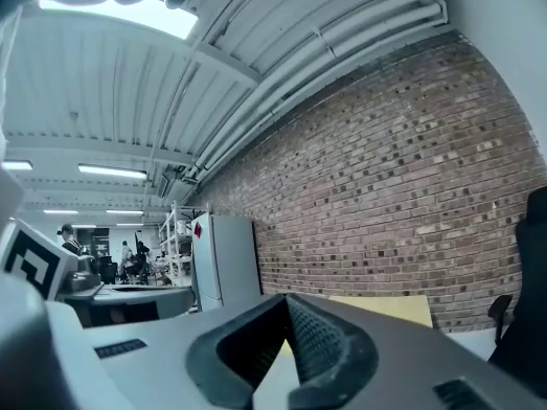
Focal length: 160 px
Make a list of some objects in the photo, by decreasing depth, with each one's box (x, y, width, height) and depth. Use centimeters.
- white shelving rack: [159, 201, 40, 86], 222.2 cm
- white refrigerator: [191, 213, 70, 99], 151.5 cm
- yellow board: [329, 295, 103, 32], 55.5 cm

